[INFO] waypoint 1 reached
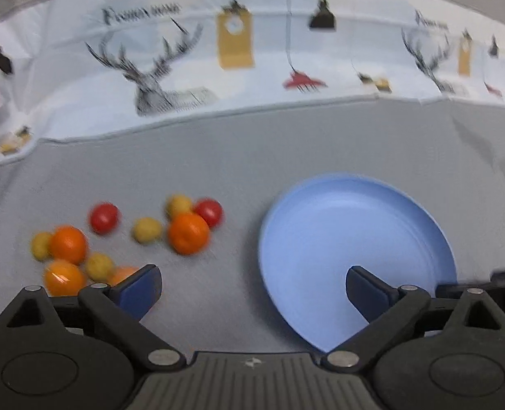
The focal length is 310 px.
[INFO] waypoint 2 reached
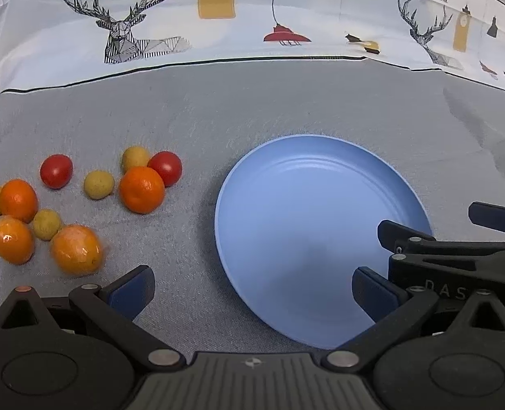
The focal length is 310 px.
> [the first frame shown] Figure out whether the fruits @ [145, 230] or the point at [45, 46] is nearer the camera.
The nearer one is the fruits @ [145, 230].
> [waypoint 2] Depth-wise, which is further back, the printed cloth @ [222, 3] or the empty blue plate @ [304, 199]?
My answer is the printed cloth.
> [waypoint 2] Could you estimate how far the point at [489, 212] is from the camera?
Around 174 mm.
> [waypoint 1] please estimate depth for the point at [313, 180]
Roughly 308 mm.
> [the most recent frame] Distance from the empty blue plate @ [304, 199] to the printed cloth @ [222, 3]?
~363 mm
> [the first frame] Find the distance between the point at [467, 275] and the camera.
The point at [467, 275] sits about 270 mm away.
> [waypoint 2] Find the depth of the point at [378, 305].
Approximately 107 mm.
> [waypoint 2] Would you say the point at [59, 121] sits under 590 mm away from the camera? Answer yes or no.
yes
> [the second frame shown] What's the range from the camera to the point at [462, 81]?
That's 487 mm.
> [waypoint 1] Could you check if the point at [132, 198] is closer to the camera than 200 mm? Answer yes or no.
no
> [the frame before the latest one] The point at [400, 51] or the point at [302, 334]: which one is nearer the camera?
The nearer one is the point at [302, 334].
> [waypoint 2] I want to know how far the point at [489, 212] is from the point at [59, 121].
Straight line: 413 mm.
